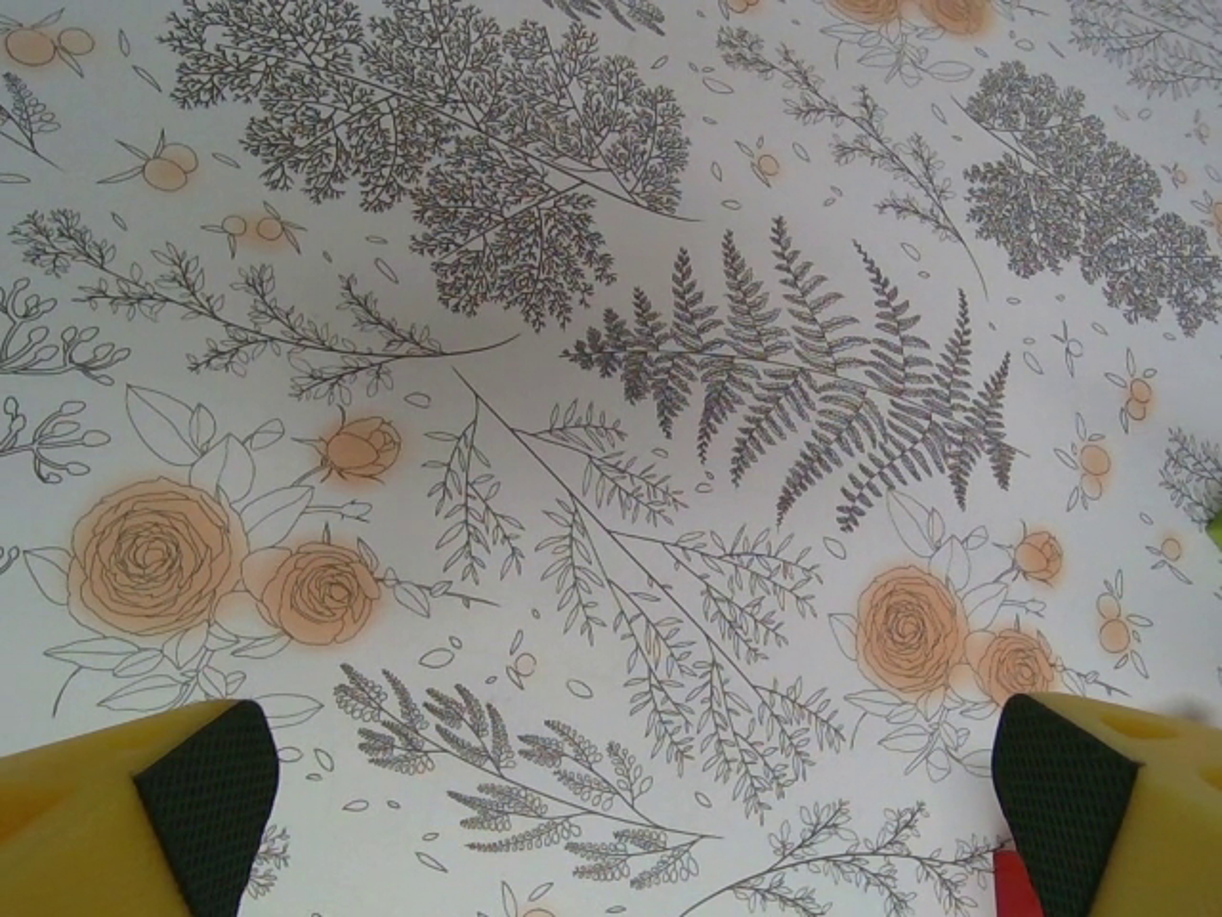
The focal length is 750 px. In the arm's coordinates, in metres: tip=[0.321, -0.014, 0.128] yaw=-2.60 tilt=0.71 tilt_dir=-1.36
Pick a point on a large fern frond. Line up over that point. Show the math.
Large fern frond: at (821, 383)
Spot straight below the gripper: (514, 674)
Gap right in the picture ~ 0.098 m
Gap up in the picture ~ 0.089 m
Picture right, in the arm's axes = (cos(yaw), sin(yaw)) = (cos(-2.60), sin(-2.60)) = (-0.857, -0.516)
Picture up, in the arm's axes = (-sin(yaw), cos(yaw)) = (0.516, -0.857)
Move = gap right * picture right + gap up * picture up = 0.098 * (-0.857, -0.516) + 0.089 * (0.516, -0.857) = (-0.038, -0.127) m
Target = tip + move = (0.321, -0.014) + (-0.038, -0.127) = (0.283, -0.141) m
Distance to move = sqrt((-0.038)**2 + (-0.127)**2) = 0.133 m
Lined up before the move (within 0.02 m)? 0.133 >= 0.02, so no
